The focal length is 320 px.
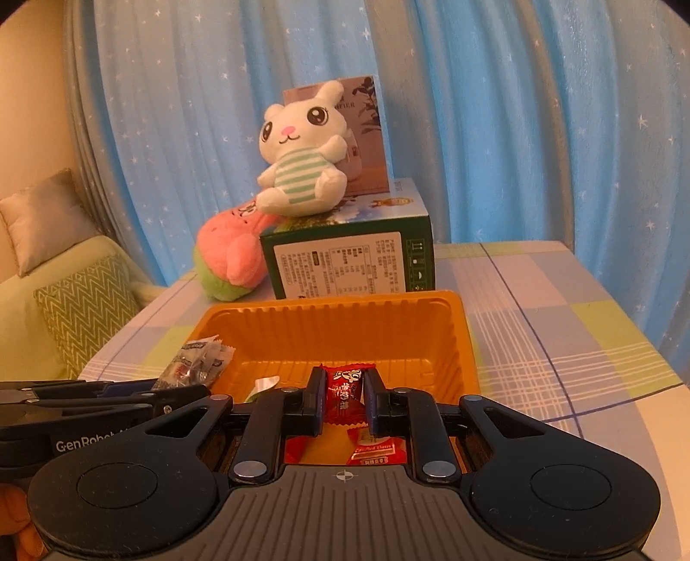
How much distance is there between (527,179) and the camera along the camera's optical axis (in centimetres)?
54.4

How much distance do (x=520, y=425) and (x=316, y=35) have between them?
767 mm

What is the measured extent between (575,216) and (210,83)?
912 millimetres

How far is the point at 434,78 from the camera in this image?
0.479m

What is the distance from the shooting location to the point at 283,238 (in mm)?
376

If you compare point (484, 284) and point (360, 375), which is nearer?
point (360, 375)

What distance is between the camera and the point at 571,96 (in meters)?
0.402

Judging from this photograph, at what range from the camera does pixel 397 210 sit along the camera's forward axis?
1.222 feet

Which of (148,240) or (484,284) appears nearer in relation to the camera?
(484,284)

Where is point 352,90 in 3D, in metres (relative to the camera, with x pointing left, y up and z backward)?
(-0.013, 0.297, -0.394)

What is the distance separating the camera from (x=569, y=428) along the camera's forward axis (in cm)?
21.5

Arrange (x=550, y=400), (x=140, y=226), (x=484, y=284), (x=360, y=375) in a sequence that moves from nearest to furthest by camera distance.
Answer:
(x=360, y=375) → (x=550, y=400) → (x=484, y=284) → (x=140, y=226)

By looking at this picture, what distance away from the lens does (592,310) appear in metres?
0.332

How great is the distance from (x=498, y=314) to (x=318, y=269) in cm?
23.2

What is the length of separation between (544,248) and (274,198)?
47.2 cm

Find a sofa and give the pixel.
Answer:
[20,326]

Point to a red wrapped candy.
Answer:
(345, 393)

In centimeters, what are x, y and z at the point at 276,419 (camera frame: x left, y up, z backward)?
(1.7, -3.1, -7.7)

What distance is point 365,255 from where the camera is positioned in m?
0.372
